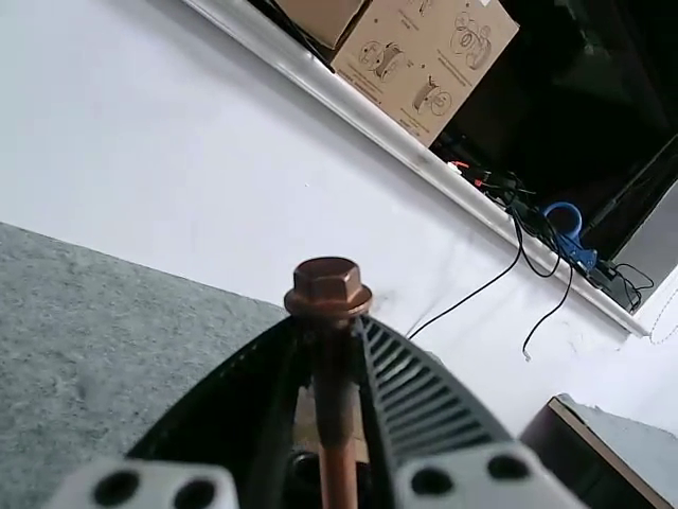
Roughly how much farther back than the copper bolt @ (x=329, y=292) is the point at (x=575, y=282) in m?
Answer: The distance from the camera to the point at (x=575, y=282) exceeds that to the copper bolt @ (x=329, y=292) by 0.768 m.
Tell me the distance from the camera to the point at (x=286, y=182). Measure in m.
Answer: The camera sees the point at (x=286, y=182) at a depth of 0.529 m.
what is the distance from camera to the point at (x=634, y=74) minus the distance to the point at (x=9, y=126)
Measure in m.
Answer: The camera's distance to the point at (x=634, y=74) is greater than its distance to the point at (x=9, y=126) by 0.741 m.
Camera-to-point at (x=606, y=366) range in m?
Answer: The camera is separated from the point at (x=606, y=366) by 1.169 m.
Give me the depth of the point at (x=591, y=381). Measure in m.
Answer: As far as I can tell, the point at (x=591, y=381) is 1.169 m from the camera.
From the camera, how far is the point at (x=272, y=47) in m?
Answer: The distance from the camera to the point at (x=272, y=47) comes out to 0.439 m.
